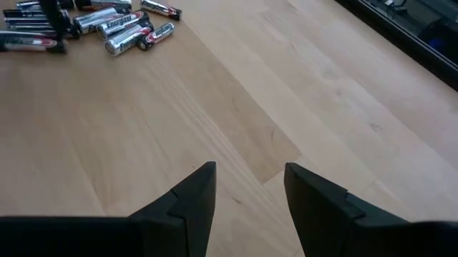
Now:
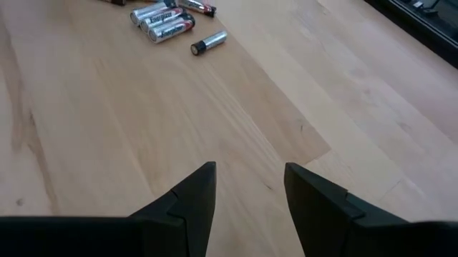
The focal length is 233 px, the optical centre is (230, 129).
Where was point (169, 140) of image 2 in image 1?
[127, 157]
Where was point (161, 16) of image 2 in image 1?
[119, 21]
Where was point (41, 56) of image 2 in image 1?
out of view
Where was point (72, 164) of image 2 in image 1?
[11, 193]
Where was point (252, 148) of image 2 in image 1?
[220, 160]
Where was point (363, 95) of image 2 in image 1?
[335, 97]
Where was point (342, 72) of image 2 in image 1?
[313, 74]
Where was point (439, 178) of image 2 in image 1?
[409, 178]
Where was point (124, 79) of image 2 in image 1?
[77, 92]
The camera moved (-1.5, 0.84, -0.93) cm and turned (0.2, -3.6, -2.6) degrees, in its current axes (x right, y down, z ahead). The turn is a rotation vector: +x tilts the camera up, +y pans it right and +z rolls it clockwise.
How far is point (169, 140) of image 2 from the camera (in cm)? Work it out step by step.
In image 1: (127, 157)
Lens distortion: small
Corrected for the turn = (127, 157) rotated by (-0.2, 3.6, 2.6) degrees = (143, 153)
Parallax in x = 143 − 169 = -26 px
Pixels from centre = 143 − 230 = -87 px
Depth = (focal length × move right − pixels from centre × move ahead) ÷ parallax = (233 × (-1.5) − (-87) × (-0.93)) ÷ (-26) = (-349.5 − 80.91) ÷ (-26) = -430.41 ÷ (-26) = 16.6 cm
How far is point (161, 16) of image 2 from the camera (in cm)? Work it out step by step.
In image 1: (119, 21)
Lens distortion: small
Corrected for the turn = (119, 21) rotated by (-0.2, 3.6, 2.6) degrees = (141, 20)
Parallax in x = 141 − 161 = -20 px
Pixels from centre = 141 − 230 = -89 px
Depth = (focal length × move right − pixels from centre × move ahead) ÷ parallax = (233 × (-1.5) − (-89) × (-0.93)) ÷ (-20) = (-349.5 − 82.77) ÷ (-20) = -432.27 ÷ (-20) = 21.6 cm
